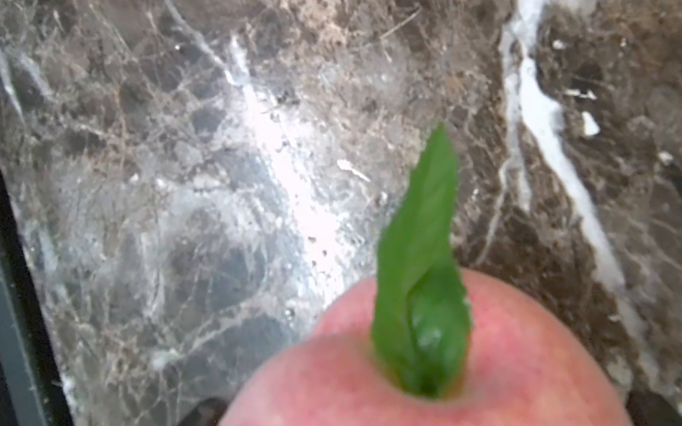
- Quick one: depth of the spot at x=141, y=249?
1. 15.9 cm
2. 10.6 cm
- 1
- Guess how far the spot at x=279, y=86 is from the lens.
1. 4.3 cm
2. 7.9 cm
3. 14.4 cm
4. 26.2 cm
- 3
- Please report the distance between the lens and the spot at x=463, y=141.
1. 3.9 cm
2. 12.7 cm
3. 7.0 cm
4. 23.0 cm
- 2
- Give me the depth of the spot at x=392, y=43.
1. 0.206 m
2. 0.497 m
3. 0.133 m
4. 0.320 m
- 3
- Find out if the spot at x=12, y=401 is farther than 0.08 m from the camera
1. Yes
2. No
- 1
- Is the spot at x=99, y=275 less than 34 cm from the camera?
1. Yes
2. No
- 1
